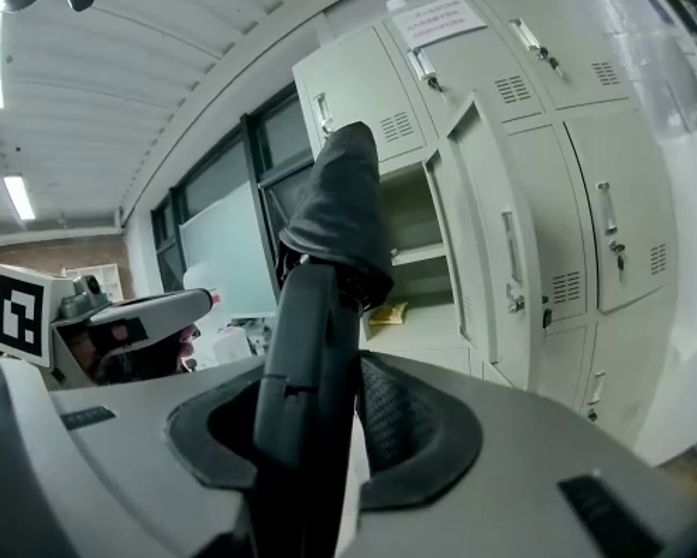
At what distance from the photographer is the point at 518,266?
0.238 m

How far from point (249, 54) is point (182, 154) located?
134.6cm

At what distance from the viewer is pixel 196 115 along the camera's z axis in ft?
4.072

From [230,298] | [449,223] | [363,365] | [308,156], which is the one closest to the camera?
[363,365]

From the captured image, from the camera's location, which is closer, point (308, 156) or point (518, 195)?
point (518, 195)

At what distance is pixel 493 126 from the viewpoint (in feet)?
0.635

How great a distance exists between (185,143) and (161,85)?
625mm

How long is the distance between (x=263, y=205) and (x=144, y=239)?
275.4 centimetres

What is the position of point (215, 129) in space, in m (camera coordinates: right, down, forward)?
(-1.238, -1.379, 1.459)

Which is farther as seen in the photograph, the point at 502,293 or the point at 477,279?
the point at 477,279

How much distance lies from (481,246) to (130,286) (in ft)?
16.234

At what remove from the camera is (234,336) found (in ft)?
4.243

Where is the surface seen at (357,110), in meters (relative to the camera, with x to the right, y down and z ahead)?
(0.034, -0.433, 0.453)

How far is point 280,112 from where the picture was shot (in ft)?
4.618

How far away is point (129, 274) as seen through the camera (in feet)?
9.325

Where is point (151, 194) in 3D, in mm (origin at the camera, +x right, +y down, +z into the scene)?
(-2823, -1137, 2157)

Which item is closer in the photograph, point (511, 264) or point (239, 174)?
point (511, 264)

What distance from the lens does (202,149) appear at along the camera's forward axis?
168.6cm

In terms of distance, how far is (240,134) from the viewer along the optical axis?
1594 mm

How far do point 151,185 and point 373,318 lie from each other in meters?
3.230

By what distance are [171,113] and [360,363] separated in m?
2.609

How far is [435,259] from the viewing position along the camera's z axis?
2.753 feet

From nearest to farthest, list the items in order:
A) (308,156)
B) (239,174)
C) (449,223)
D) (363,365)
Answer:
(363,365) → (449,223) → (308,156) → (239,174)
